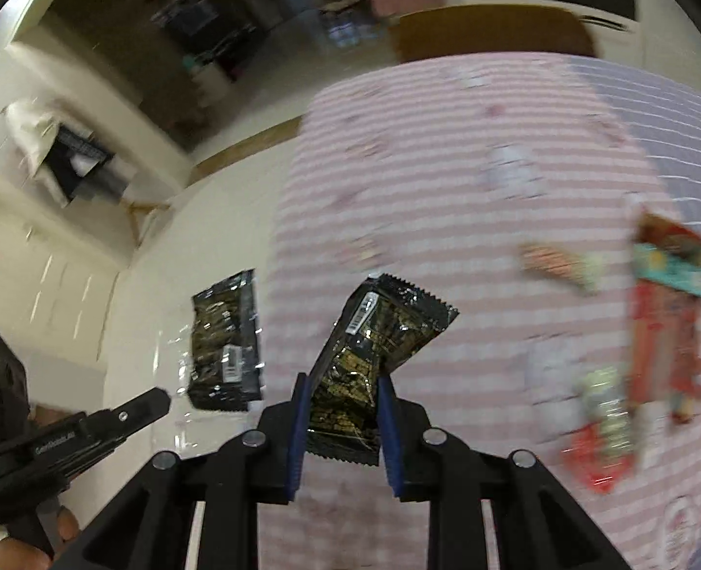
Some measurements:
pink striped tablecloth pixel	x=435, y=175
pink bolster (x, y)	not visible
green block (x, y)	green block not found
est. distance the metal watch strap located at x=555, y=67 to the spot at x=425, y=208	no metal watch strap in view
